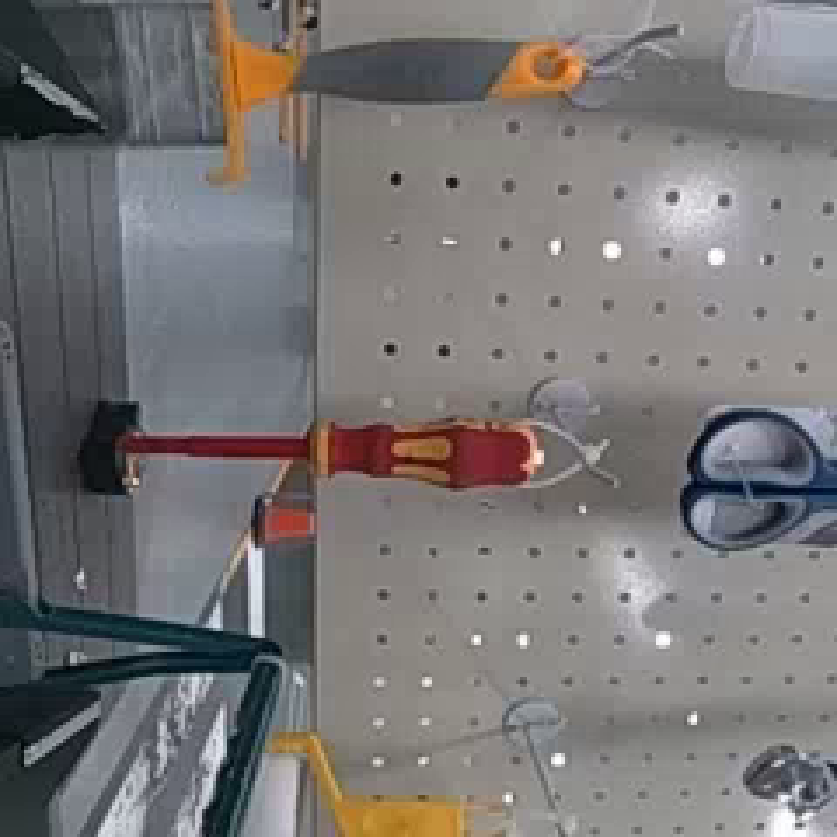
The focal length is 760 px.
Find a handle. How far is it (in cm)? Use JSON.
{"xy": [545, 71], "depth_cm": 31.0}
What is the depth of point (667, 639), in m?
0.467
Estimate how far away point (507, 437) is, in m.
0.337
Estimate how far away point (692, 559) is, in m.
0.453
